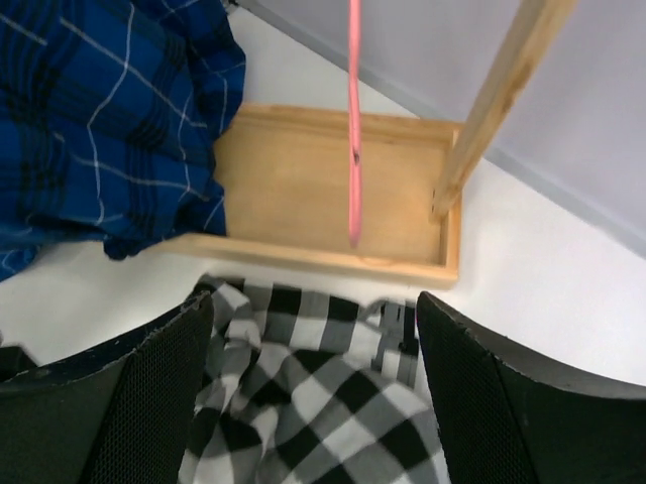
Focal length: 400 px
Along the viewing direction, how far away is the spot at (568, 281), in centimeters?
Roughly 53.2 centimeters
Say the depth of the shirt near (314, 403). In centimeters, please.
Roughly 43.8 centimeters
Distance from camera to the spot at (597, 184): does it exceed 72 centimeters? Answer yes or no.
No
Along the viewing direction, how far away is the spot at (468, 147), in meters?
Roughly 0.392 meters
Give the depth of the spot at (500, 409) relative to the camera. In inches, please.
Roughly 3.1 inches
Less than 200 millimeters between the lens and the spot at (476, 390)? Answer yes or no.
Yes
